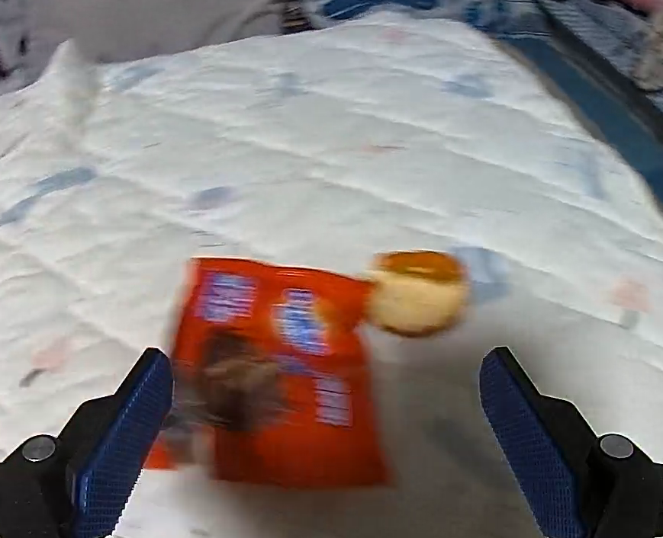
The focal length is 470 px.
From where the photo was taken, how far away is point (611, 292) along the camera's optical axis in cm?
22.5

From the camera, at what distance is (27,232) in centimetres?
25.1

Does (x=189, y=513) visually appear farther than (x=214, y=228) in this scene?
No

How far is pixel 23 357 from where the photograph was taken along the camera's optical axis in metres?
0.201

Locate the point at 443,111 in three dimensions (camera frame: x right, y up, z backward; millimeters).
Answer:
(83, 115, -326)

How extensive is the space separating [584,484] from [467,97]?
32.6cm

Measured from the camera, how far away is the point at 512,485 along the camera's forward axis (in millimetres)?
168

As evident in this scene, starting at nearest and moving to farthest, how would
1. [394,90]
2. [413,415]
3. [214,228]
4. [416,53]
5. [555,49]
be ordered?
1. [413,415]
2. [214,228]
3. [394,90]
4. [416,53]
5. [555,49]

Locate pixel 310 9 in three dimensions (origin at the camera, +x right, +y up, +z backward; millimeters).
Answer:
(-44, 549, -889)

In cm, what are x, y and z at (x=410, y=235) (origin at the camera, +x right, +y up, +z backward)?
(4.2, 1.8, -25.1)

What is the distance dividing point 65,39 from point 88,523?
3.408ft

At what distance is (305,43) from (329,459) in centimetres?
36.5

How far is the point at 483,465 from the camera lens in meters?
0.174

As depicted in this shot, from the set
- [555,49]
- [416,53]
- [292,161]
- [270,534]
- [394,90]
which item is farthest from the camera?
[555,49]

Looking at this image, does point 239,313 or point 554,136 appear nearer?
point 239,313

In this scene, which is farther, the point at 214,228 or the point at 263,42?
the point at 263,42

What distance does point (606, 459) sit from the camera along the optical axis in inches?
2.73

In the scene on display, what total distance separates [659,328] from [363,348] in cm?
16.3

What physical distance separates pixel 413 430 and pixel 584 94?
102.9 centimetres

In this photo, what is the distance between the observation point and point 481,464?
17.4 centimetres

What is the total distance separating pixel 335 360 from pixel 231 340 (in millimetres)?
43

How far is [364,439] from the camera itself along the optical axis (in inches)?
6.32

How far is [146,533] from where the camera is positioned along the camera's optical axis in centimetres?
15.5
